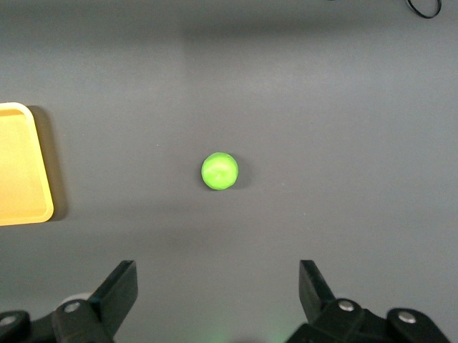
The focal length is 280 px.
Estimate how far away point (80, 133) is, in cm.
60.9
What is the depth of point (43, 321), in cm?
10.6
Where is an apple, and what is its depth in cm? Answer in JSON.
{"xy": [220, 172], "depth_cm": 55.2}
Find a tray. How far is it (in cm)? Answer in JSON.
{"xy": [18, 164], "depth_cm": 62.0}
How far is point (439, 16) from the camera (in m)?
0.558
